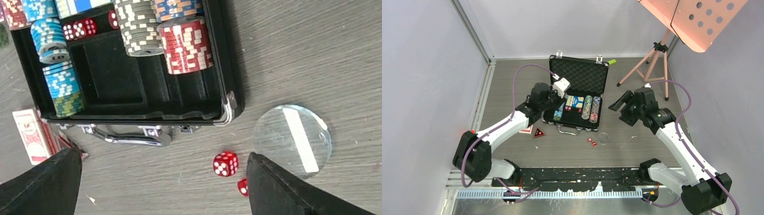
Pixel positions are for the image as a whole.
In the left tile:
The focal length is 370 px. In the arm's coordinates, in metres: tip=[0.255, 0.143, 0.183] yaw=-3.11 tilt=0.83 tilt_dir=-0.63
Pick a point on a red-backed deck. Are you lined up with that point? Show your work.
Red-backed deck: pixel (35, 136)
Spot straight below the gripper: (315, 70)
Gap right in the picture: about -0.385 m
Gap up in the picture: about -0.171 m
Picture right, in the arm's axes = (cos(yaw), sin(yaw)) = (cos(-3.11), sin(-3.11)) = (-1.000, -0.032)
Picture up, in the arm's axes = (-sin(yaw), cos(yaw)) = (0.032, -1.000)
Move = gap right * picture right + gap up * picture up = -0.385 * (-1.000, -0.032) + (-0.171) * (0.032, -1.000) = (0.380, 0.183) m
Goal = tip + move = (0.255, 0.143) + (0.380, 0.183) = (0.635, 0.326) m
Length of the move = sqrt(0.380^2 + 0.183^2) = 0.422 m
Lined up (within 0.02 m)? 0.422 >= 0.02, so no
